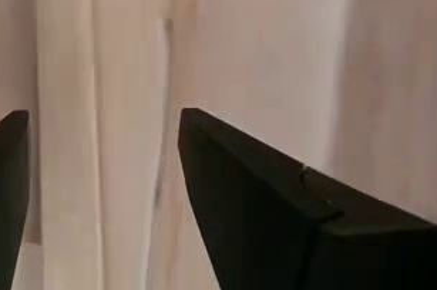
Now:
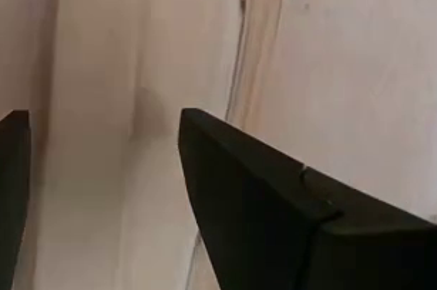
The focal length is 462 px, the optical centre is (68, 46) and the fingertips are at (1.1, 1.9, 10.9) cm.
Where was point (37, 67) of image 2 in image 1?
[30, 81]
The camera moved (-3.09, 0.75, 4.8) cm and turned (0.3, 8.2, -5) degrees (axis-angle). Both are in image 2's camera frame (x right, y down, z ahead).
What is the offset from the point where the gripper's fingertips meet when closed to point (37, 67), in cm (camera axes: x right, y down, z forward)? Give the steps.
Match in image 1: (30, 81)
Lens distortion: small
Without the rotation = (30, 81) rotated by (-0.3, -8.2, 5) degrees = (-41, 78)
Shift in x = -41 - 37 = -78 px
Pixels from centre = -41 - 68 = -109 px
Depth = (focal length × move right - pixels from centre × move ahead) / shift = (462 × (-3.09) - (-109) × 4.8) / (-78) = (-1427.58 - (-523.2)) / (-78) = -904.38 / (-78) = 11.6 cm
Right of the camera = (x - centre x) × depth / focal length = (37 - 68) × 11.6 / 462 = -0.8 cm
Down from the camera = (y - centre y) × depth / focal length = (67 - 46) × 11.6 / 462 = 0.5 cm
Offset = (right, down, depth) - fingertips = (-0.8, 0.5, 11.6) - (1.1, 1.9, 10.9) = (-1.9, -1.4, 0.7) cm
If I closed now, would that point be between the fingertips? maybe
